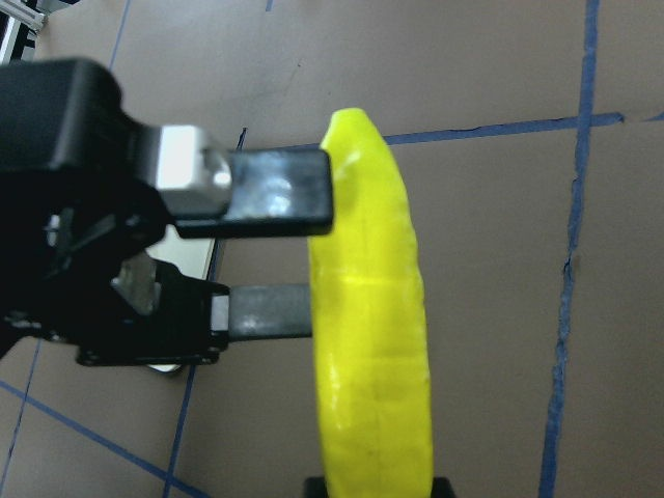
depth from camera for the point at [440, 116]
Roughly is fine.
45 cm
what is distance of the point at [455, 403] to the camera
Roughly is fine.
39 cm
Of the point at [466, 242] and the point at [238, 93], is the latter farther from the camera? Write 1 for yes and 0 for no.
1
